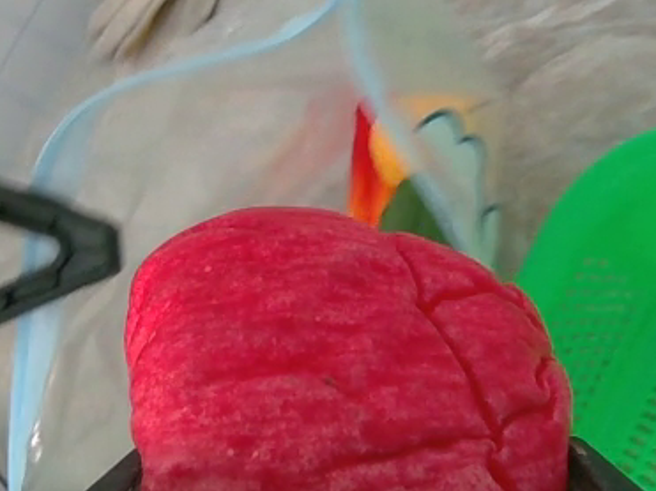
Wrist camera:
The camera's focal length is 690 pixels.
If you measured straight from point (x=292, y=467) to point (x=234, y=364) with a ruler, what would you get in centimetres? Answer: I get 1.4 cm.
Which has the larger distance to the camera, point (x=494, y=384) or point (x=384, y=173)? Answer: Point (x=384, y=173) sits farther back.
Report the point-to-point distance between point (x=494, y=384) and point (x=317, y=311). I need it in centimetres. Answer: Close to 2.4 cm.
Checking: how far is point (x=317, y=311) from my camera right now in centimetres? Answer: Point (x=317, y=311) sits about 8.8 cm away.
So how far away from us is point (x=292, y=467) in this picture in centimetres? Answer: Point (x=292, y=467) sits about 7.8 cm away.
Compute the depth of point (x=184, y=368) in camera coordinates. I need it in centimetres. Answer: It's about 8.5 cm away.
